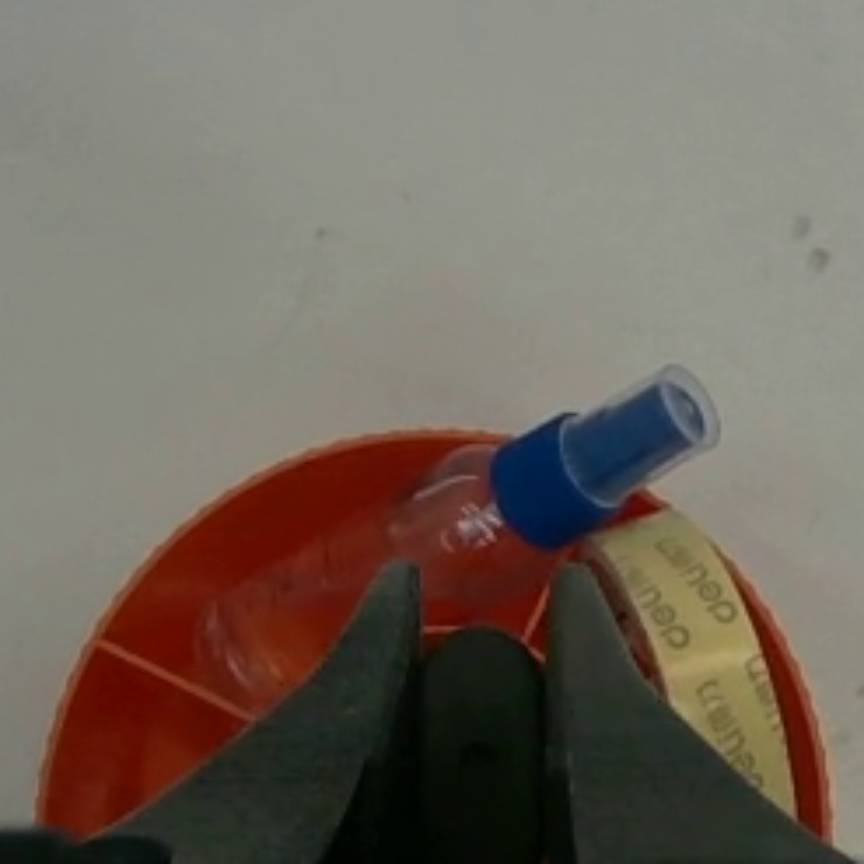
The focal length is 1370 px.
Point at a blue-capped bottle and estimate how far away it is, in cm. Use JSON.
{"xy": [491, 519], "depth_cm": 25.6}
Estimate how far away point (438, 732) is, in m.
0.117
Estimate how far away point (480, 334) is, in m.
0.381
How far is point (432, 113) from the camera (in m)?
0.401
